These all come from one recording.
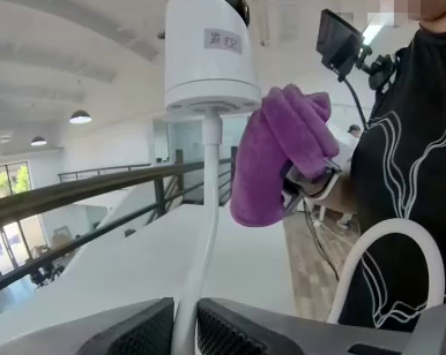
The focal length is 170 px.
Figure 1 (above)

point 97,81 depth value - 3.99 m
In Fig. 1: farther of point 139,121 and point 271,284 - point 139,121
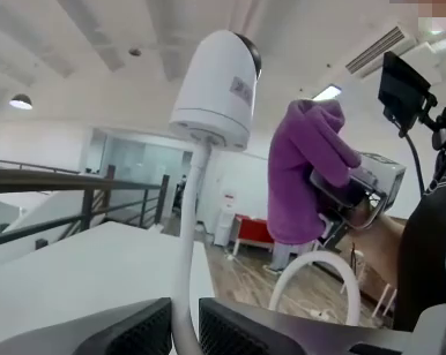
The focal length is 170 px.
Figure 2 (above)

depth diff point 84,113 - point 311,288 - 1.29 m
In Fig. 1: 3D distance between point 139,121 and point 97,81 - 1.71 m
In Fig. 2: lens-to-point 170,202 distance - 5.78 m
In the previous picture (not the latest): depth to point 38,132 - 4.36 m
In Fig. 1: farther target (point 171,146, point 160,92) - point 171,146
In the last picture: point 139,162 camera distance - 5.70 m
